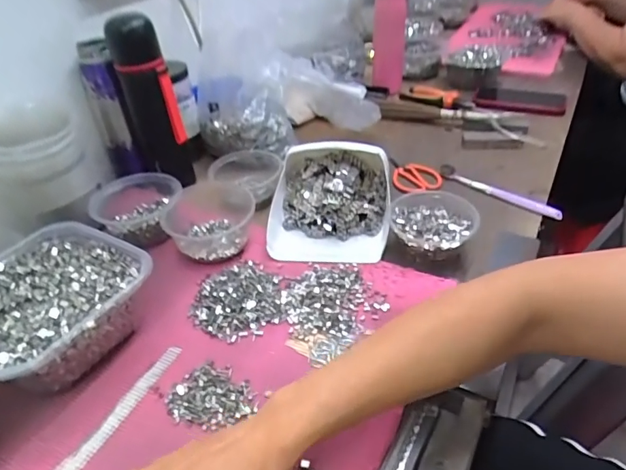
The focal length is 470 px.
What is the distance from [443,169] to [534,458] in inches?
16.19

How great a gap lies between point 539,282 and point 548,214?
33.1 centimetres

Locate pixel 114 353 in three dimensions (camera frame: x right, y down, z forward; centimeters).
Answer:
(-20.4, 12.2, 48.1)

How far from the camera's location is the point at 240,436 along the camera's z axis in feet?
1.080

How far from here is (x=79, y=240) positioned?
20.93 inches

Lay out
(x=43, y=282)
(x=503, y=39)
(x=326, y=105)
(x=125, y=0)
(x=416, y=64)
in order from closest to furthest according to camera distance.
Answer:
(x=43, y=282)
(x=125, y=0)
(x=326, y=105)
(x=416, y=64)
(x=503, y=39)

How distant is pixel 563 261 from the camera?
345mm

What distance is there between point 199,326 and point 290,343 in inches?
4.07

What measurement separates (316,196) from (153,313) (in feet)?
0.813

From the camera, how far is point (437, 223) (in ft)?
1.909

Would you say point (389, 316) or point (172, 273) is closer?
point (389, 316)

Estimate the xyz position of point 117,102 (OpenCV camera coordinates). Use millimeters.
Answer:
(-276, -187, 662)

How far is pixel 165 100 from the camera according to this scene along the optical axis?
0.642 meters

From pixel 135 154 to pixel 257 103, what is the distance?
0.679 feet

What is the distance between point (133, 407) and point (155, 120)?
0.400 metres

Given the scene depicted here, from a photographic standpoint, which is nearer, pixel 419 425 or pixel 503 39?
pixel 419 425

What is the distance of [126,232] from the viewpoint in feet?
1.934

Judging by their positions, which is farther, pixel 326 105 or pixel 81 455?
pixel 326 105

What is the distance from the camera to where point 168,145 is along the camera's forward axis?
68.8cm

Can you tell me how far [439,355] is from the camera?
0.339m

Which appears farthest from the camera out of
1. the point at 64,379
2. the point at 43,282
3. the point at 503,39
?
the point at 503,39

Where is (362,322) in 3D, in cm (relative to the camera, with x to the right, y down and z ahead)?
(5.2, 9.2, 48.9)

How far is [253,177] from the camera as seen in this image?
750 mm
